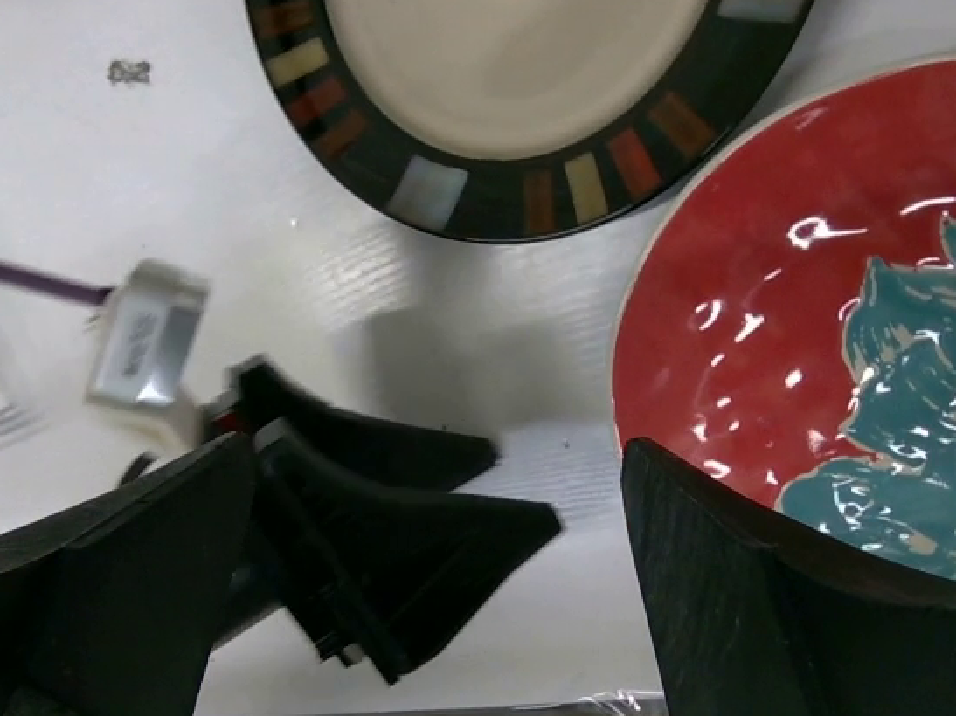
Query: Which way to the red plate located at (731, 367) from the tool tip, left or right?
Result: right
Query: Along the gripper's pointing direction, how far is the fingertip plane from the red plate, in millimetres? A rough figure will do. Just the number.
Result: 88
